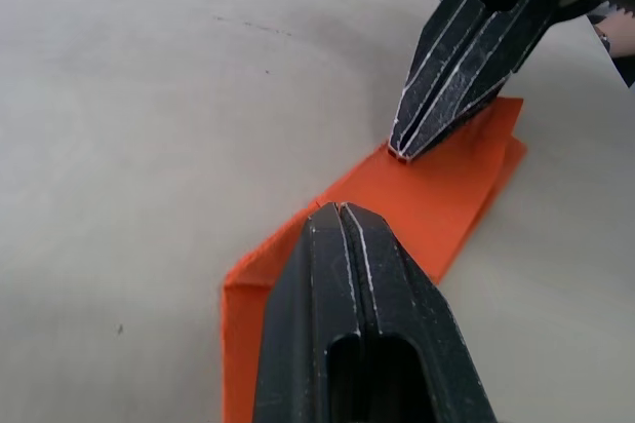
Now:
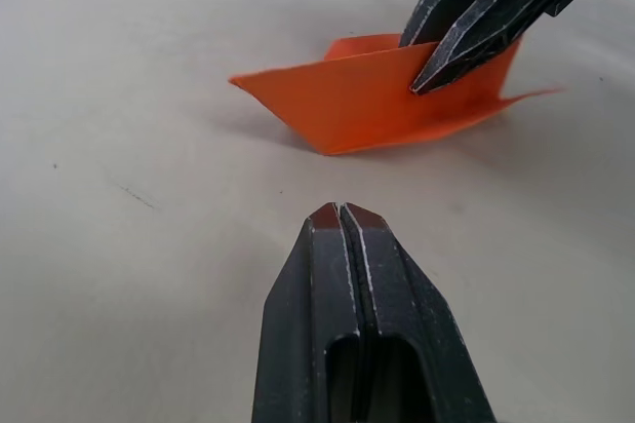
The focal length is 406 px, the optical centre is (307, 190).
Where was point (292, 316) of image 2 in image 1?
on the gripper
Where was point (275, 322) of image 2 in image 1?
on the gripper
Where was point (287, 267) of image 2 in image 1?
on the gripper
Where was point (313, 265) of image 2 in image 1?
on the gripper
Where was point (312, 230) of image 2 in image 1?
on the gripper
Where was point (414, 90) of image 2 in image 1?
moved
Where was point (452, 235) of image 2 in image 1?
hidden
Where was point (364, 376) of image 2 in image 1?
on the gripper
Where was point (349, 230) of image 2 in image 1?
on the gripper
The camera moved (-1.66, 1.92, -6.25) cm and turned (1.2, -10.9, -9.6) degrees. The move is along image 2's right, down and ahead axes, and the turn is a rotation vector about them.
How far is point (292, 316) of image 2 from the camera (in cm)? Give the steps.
Match in image 1: it moves with the camera, so can't triangulate
Depth by eye ≈ 6.2 cm
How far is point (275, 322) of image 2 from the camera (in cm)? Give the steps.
Match in image 1: it moves with the camera, so can't triangulate
Depth by eye ≈ 6.3 cm
